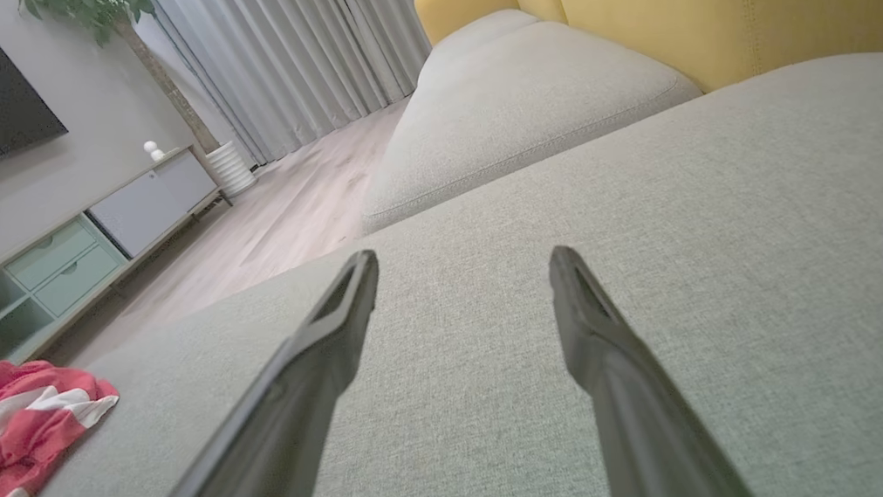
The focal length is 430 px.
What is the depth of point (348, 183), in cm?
218.8
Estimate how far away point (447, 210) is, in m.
0.45
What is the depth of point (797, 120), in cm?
31.4
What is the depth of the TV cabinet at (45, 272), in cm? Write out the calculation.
Real span ≈ 36.1 cm
Opposite edges: (26, 245), (77, 316)
Span in the image = √((77 - 26)² + (316 - 245)²) = 87 px
Distance from the camera = focal length · real span / span in the image = 430 · 36.1 / 87 = 178.4 cm
